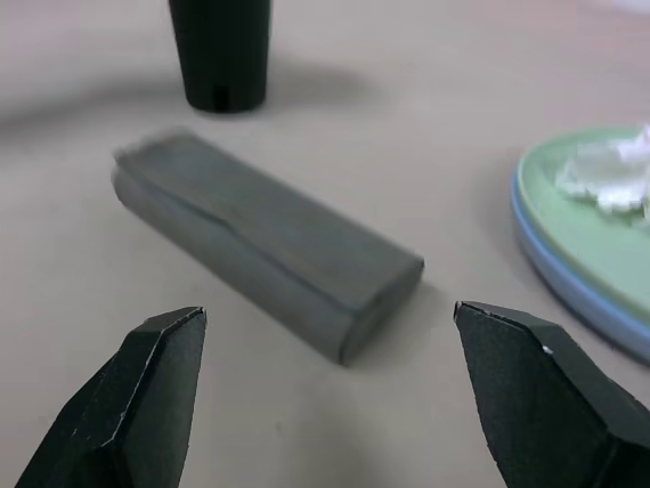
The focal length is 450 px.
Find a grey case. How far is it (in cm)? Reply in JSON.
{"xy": [328, 278], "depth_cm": 16.7}
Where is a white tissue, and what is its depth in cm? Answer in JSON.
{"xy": [608, 173], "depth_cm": 22.0}
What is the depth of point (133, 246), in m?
0.22
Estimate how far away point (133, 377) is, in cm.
6.8
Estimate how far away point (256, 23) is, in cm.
27.4
